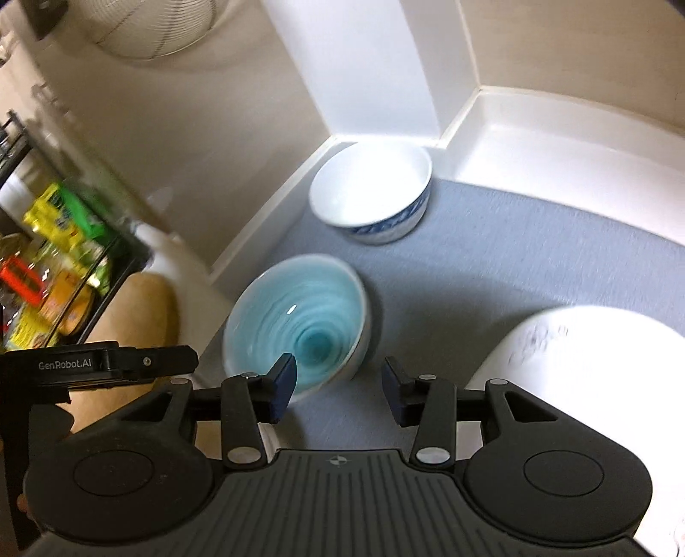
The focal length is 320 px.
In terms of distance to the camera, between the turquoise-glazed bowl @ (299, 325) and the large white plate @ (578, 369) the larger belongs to the turquoise-glazed bowl.
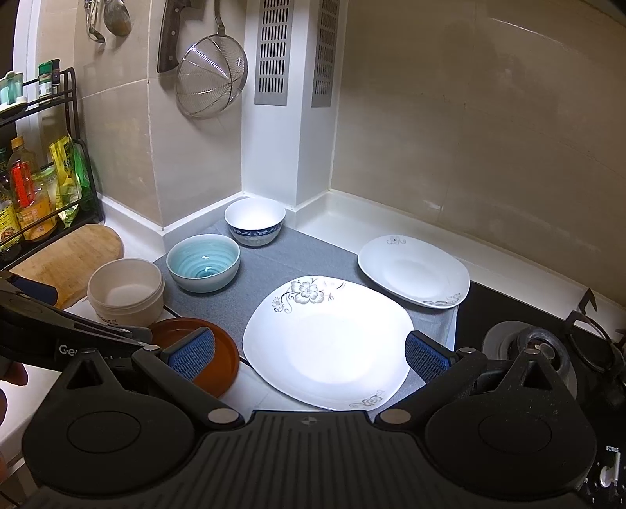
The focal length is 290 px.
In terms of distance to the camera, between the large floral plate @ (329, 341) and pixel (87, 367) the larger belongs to the large floral plate @ (329, 341).
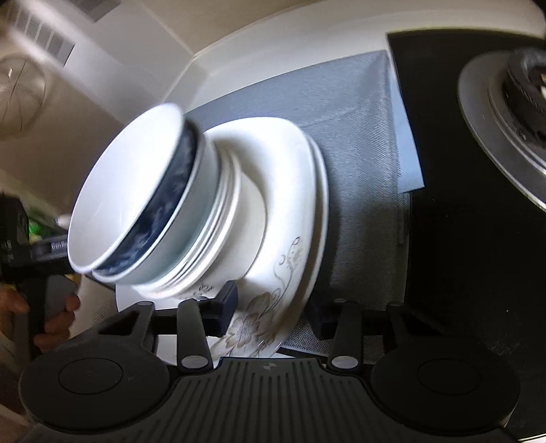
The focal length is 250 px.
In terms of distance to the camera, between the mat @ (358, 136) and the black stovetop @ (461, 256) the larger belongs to the mat.
